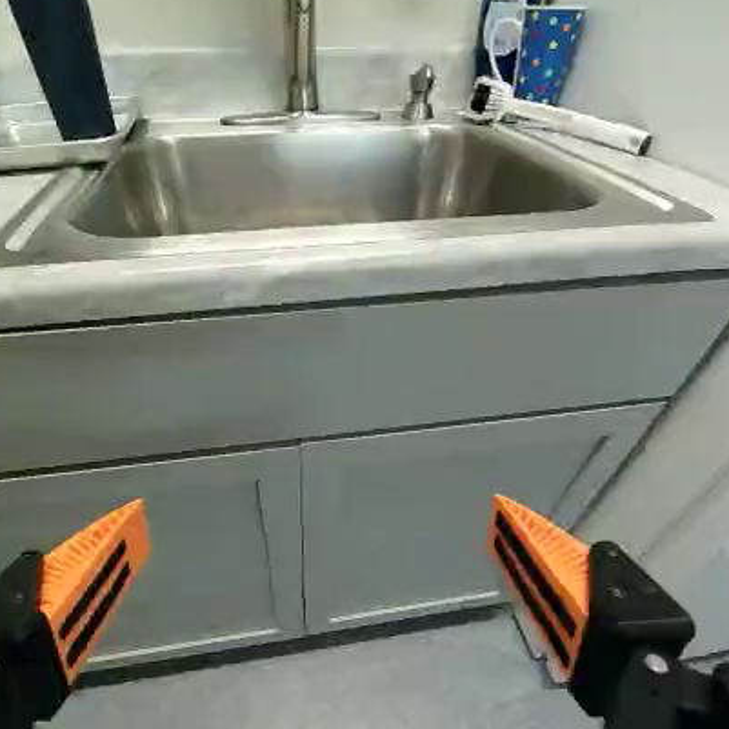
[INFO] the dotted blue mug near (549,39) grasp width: 7.3 cm.
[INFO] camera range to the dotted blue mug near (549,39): 58.8 cm.
